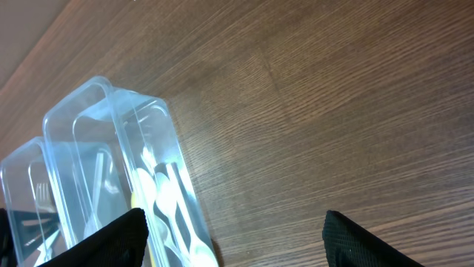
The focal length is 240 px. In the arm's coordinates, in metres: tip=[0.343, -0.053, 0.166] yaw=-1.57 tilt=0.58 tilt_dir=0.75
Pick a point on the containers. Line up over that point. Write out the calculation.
Containers: at (111, 133)
Spot straight below the gripper: (302, 163)
Gap right in the image ≈ -0.292 m
Gap up in the image ≈ 0.027 m
Image right, in the arm's axes = (cos(yaw), sin(yaw)) = (cos(-1.57), sin(-1.57)) = (0.001, -1.000)
Image up, in the arm's axes = (-sin(yaw), cos(yaw)) = (1.000, 0.001)
Move = gap right × image right + gap up × image up = -0.292 × (0.001, -1.000) + 0.027 × (1.000, 0.001) = (0.027, 0.292) m
New position = tip + move = (0.343, -0.053) + (0.027, 0.292) = (0.370, 0.239) m
Length of the move = √(0.027² + 0.292²) = 0.293 m
Already lined up (within 0.02 m)? 0.293 ≥ 0.02, so no
